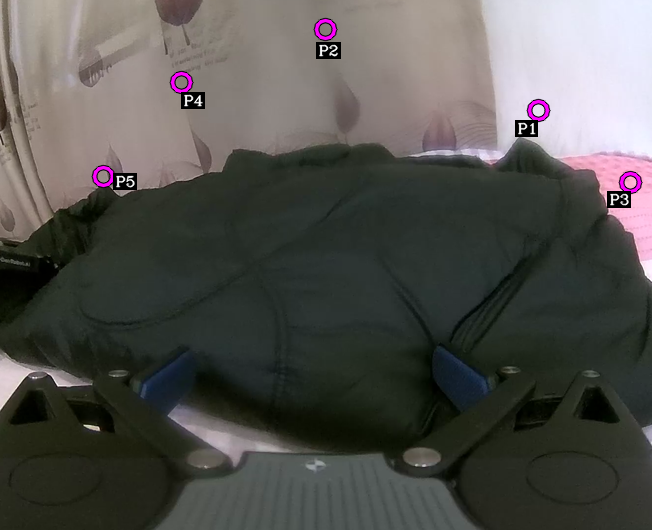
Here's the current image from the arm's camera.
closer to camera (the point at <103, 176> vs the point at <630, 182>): the point at <630, 182>
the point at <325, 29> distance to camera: 450 millimetres
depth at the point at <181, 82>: 535 millimetres
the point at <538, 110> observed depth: 441 millimetres
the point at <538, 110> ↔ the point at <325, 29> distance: 331 millimetres
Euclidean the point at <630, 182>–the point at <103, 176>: 934 millimetres
